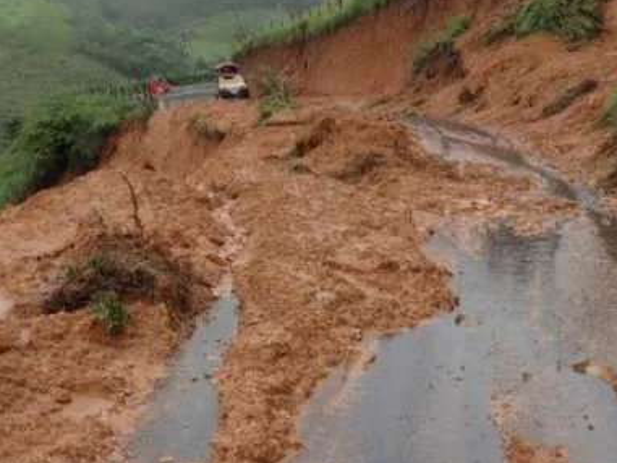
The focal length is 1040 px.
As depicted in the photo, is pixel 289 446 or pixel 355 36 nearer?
pixel 289 446

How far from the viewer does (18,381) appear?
10519mm

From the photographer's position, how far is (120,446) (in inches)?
379

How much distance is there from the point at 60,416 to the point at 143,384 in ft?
3.87

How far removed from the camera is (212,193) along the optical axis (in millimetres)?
19060

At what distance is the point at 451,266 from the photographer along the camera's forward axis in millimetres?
14674

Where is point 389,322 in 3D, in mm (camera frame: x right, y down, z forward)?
(981, 1108, 12564)

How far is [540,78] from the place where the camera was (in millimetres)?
26143

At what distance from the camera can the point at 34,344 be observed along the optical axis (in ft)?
37.3

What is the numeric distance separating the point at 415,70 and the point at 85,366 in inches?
1009

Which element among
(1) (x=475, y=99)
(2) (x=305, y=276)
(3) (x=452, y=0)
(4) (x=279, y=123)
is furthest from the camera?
(3) (x=452, y=0)

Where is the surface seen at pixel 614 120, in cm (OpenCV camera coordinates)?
(627, -227, 2120)

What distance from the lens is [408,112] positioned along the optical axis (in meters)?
29.9

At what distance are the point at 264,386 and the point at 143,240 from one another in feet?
14.1

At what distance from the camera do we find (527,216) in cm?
1677

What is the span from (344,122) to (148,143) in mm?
11109

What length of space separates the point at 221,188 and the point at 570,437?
10.7 metres

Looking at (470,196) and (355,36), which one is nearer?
(470,196)

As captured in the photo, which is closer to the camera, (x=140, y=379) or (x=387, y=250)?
(x=140, y=379)

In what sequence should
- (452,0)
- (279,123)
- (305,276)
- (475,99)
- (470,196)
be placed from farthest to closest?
(452,0), (475,99), (279,123), (470,196), (305,276)

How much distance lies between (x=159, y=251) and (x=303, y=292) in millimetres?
2228

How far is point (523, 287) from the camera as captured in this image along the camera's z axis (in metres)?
13.6

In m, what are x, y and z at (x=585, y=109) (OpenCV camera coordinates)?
(6.11, -2.70, 22.86)
